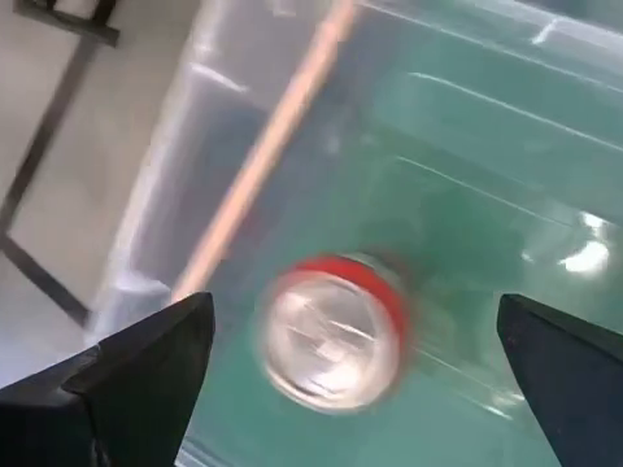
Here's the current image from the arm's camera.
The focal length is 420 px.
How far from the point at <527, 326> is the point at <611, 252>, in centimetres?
17
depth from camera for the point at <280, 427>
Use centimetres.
30
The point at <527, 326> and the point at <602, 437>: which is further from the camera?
point at <527, 326>
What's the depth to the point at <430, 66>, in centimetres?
25
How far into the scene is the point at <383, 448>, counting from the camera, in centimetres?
27
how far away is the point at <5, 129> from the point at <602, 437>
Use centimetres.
162
